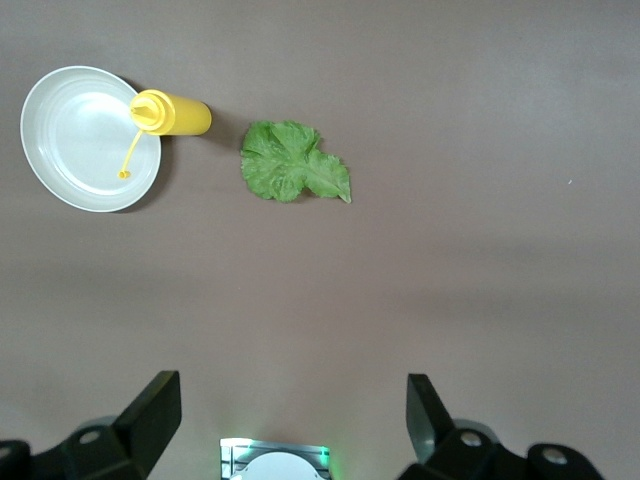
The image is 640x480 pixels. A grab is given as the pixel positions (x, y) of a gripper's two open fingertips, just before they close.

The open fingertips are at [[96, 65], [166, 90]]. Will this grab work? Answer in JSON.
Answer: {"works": false, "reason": "slips"}

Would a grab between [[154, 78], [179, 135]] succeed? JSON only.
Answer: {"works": false, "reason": "slips"}

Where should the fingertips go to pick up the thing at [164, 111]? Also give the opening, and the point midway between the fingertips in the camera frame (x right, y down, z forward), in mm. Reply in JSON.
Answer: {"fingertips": [[141, 84], [166, 141]], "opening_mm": 62, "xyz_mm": [-180, -138, 413]}

